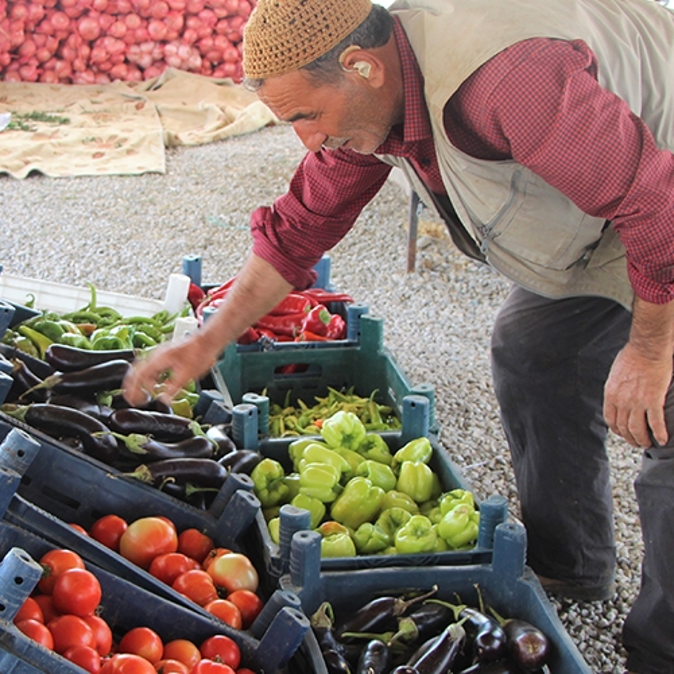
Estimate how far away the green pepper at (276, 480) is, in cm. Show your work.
Opposite edges: (258, 463), (287, 501)
Actual span ~ 11.4 cm
Span in the image = sqrt((287 - 258)**2 + (501 - 463)**2) = 48 px
Focal length ~ 1110 px
Distance from the camera = focal length * actual span / span in the image = 1110 * 11.4 / 48 = 263.6 cm
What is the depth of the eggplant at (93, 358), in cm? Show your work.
Opposite edges: (44, 354), (132, 360)
Actual span ~ 22.7 cm
Span in the image = sqrt((132 - 44)**2 + (360 - 354)**2) = 88 px
Distance from the camera = focal length * actual span / span in the image = 1110 * 22.7 / 88 = 286.3 cm
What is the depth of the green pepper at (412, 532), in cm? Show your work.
Opposite edges: (392, 538), (438, 538)
Actual span ~ 9.8 cm
Span in the image = 438 - 392 = 46 px
Distance from the camera = focal length * actual span / span in the image = 1110 * 9.8 / 46 = 236.5 cm
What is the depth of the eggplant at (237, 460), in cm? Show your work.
Opposite edges: (218, 459), (259, 462)
Actual span ~ 9.6 cm
Span in the image = sqrt((259 - 218)**2 + (462 - 459)**2) = 41 px
Distance from the camera = focal length * actual span / span in the image = 1110 * 9.6 / 41 = 259.9 cm
